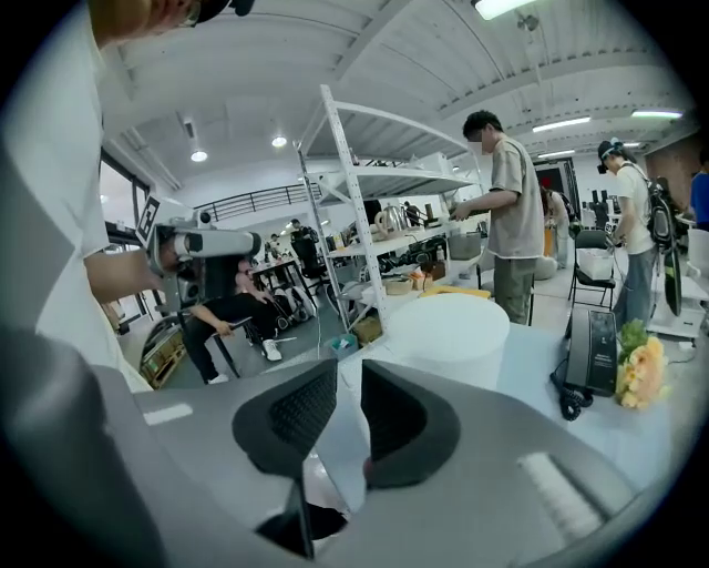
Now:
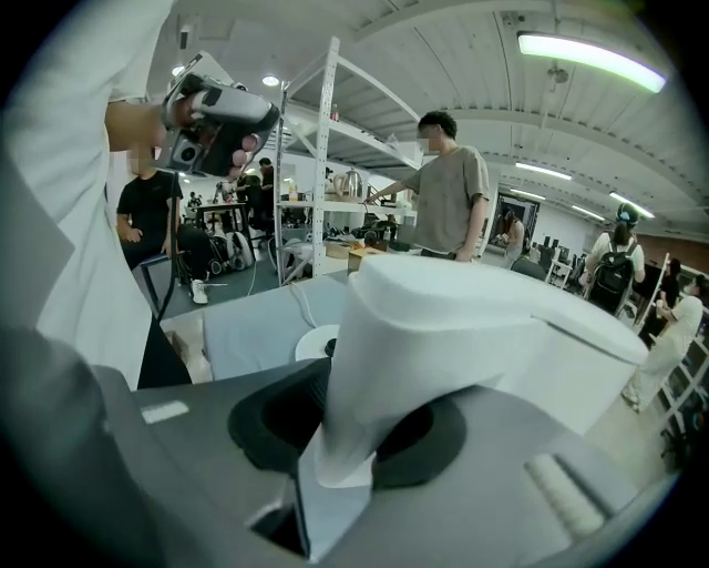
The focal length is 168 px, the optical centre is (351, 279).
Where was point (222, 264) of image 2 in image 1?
[287, 319]
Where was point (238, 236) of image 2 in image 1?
[297, 291]
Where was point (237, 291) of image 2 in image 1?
[307, 342]
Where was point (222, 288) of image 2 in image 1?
[292, 342]
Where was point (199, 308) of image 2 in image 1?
[277, 365]
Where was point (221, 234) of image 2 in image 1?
[280, 292]
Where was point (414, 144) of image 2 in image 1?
[437, 155]
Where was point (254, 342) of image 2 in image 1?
[352, 420]
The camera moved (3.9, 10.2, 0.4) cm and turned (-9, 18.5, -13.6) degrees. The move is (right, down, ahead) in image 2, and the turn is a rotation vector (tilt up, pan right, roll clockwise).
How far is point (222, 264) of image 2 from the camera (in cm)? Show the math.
In image 1: (287, 319)
Lens distortion: too large to triangulate
Estimated depth ≈ 155.9 cm
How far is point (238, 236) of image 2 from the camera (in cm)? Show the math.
In image 1: (297, 291)
Lens distortion: too large to triangulate
Estimated depth ≈ 166.0 cm
